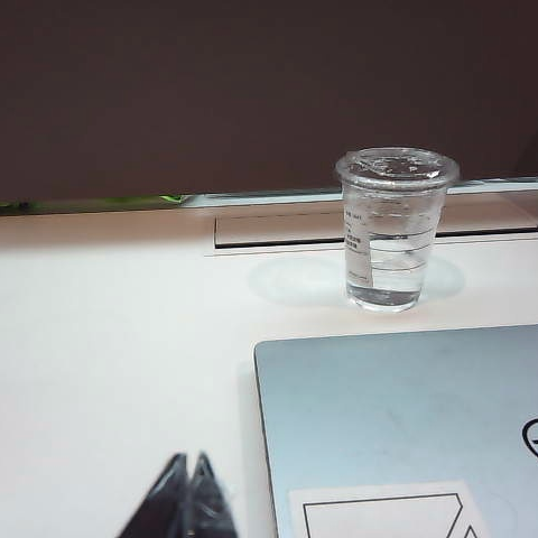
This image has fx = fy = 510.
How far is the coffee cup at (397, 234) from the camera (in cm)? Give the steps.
True span: about 13.6 cm
Edge pixels: (397, 148), (397, 309)
Span in the image = 309 - 148 = 161 px
Depth = focal length * true span / span in the image = 510 * 13.6 / 161 = 43.1 cm
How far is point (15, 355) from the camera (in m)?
0.402
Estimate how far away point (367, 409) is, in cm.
30.6
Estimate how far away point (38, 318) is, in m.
0.451
